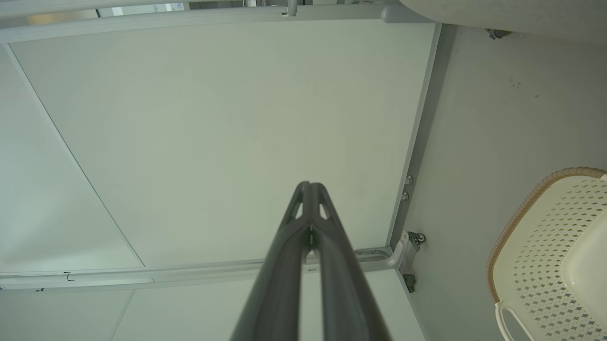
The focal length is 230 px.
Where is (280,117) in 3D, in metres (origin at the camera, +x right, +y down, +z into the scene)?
(-0.072, -0.168, 0.750)

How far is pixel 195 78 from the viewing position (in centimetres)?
67.1

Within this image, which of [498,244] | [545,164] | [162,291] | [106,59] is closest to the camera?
[498,244]

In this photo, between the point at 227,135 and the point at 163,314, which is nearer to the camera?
the point at 227,135

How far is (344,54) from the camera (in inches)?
26.04

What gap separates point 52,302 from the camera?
92.3cm

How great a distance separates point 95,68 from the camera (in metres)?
0.63

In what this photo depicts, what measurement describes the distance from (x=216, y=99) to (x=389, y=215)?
0.82 metres

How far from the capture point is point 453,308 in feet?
2.49

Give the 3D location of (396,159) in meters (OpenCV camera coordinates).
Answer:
(0.348, -0.037, 0.863)

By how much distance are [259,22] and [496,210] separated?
77.7cm

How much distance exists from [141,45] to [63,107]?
0.33m

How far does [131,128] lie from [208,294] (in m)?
0.69

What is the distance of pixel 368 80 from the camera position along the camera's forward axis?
0.71 m

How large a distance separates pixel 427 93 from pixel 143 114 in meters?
0.91

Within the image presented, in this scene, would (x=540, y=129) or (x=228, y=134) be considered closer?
(x=540, y=129)

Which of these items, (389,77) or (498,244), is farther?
(389,77)

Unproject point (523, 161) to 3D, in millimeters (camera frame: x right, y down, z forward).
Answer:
(480, -17, 490)

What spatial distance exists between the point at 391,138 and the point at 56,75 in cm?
104.6

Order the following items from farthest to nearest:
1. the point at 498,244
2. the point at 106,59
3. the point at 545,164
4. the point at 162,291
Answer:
the point at 162,291 → the point at 106,59 → the point at 545,164 → the point at 498,244

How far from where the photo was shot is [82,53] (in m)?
0.61

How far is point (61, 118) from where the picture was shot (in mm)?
692

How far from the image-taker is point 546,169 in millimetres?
444
